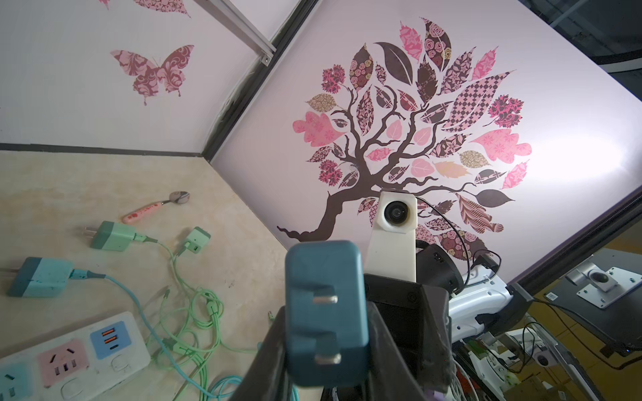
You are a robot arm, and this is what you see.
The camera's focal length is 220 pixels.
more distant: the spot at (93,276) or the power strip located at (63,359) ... the spot at (93,276)
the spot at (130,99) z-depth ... 55.2 centimeters
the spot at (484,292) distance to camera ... 36.5 centimeters
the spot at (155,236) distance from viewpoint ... 46.4 centimeters
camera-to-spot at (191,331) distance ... 38.6 centimeters
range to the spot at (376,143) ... 75.8 centimeters
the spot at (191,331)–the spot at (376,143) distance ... 67.0 centimeters
